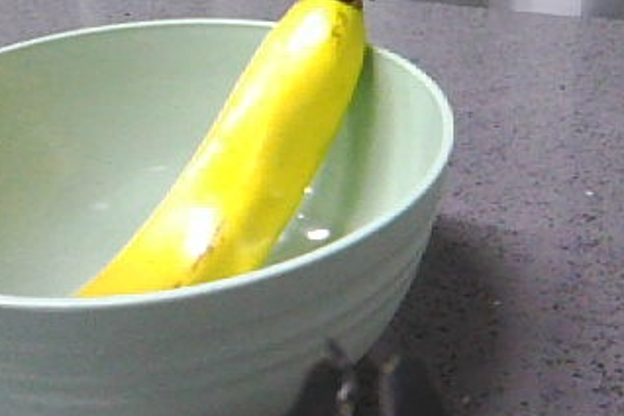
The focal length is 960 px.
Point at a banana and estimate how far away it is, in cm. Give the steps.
Position in the image: (236, 195)
Edges: (207, 134), (299, 202)
Size in pixels = √((299 − 207)² + (202 − 134)²) = 114 px
Real size ≈ 4.1 cm
Depth = focal length × real size ÷ size in pixels = 960 × 4.1 ÷ 114 = 34.5 cm
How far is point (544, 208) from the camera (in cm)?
44.3
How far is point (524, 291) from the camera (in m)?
0.387
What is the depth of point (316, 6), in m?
0.351
